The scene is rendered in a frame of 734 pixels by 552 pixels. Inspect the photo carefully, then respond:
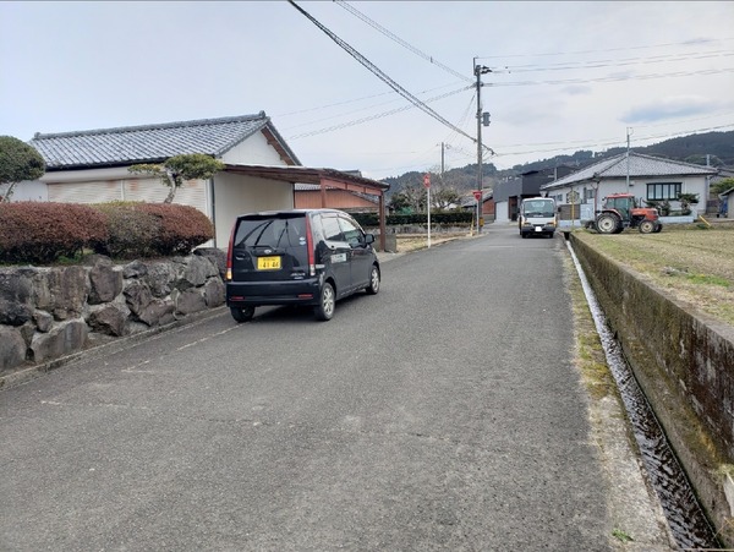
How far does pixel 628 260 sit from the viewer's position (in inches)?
373

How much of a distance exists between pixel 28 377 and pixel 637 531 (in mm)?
5732

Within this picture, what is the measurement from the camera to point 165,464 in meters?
3.48

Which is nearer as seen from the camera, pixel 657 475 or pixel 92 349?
pixel 657 475

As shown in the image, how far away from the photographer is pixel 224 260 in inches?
385

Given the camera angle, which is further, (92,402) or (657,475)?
(92,402)

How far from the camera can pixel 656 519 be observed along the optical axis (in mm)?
2725

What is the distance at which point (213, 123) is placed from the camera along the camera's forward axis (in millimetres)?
19594

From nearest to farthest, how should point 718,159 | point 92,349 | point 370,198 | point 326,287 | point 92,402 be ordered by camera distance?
point 92,402 < point 92,349 < point 326,287 < point 370,198 < point 718,159

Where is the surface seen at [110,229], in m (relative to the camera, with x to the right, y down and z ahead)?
(-3.55, -0.64, 7.37)

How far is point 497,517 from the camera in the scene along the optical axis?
2.76 meters

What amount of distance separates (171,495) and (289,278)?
482cm

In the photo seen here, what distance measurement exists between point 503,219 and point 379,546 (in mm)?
69023

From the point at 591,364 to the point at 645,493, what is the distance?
2580 millimetres

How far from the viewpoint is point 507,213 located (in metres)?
67.3

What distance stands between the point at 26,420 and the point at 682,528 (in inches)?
188

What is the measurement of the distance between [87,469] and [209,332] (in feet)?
14.0

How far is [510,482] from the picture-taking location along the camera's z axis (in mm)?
3094

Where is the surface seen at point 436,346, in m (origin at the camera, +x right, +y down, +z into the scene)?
(0.81, 0.83, 6.21)

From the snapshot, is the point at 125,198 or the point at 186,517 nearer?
the point at 186,517

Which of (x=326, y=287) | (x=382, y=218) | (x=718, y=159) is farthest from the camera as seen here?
(x=718, y=159)

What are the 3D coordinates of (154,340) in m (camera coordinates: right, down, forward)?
(-2.91, 0.89, 7.29)

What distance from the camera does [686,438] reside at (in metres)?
3.36
